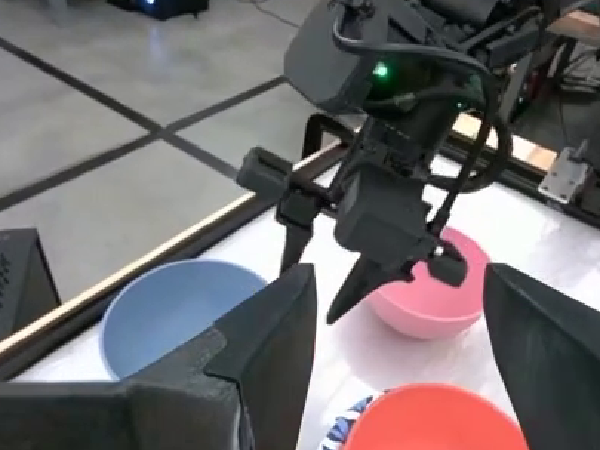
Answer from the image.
To tow the red bowl at (428, 427) toward the nearer side edge of the picture, do you pull it left?
(A) no
(B) yes
(A)
If the image were flipped top to bottom before planning, on which side, left or right, would the blue bowl at (178, 298) appear?
(A) right
(B) left
(B)
Would the blue bowl at (178, 298) be right of centre in a horizontally flipped copy of this image?
(A) no
(B) yes
(B)
